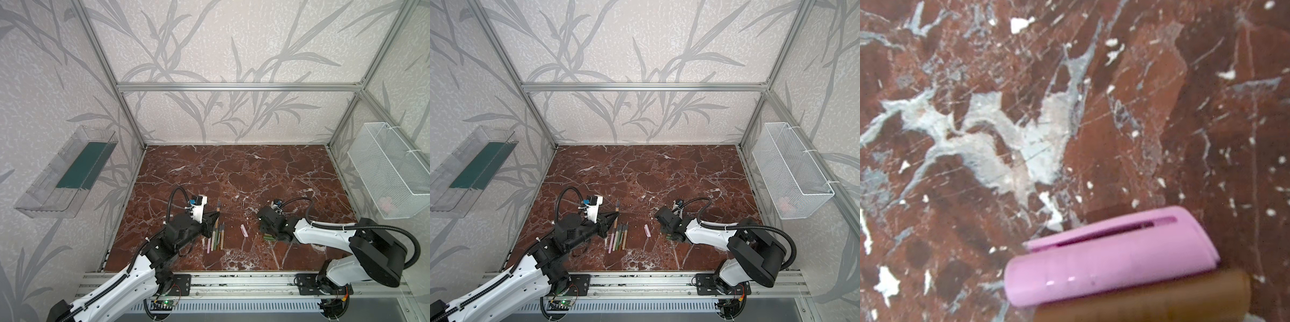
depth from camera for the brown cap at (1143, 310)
0.088 m.
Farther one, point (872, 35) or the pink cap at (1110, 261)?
Point (872, 35).
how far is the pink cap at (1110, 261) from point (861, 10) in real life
0.127 m.
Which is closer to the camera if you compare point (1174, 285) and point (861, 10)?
Point (1174, 285).
